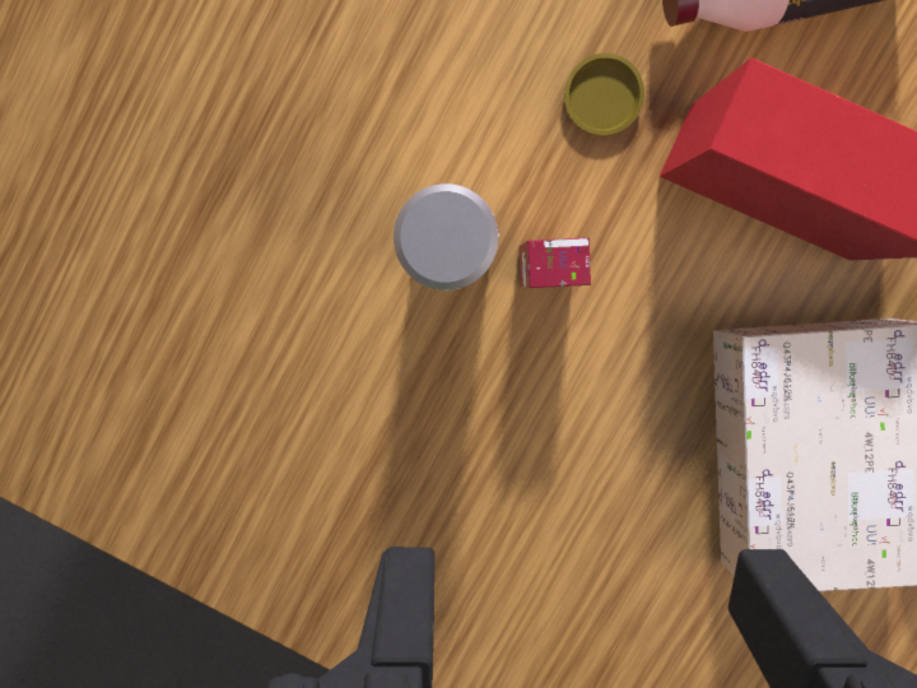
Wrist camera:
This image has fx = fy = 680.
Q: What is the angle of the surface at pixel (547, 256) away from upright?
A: 90°
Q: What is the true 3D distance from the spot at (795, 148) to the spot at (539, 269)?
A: 150 millimeters
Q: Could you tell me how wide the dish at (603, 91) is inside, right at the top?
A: 47 millimeters
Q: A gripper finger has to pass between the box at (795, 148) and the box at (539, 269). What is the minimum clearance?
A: 74 millimeters
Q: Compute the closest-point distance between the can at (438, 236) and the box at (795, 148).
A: 122 millimeters
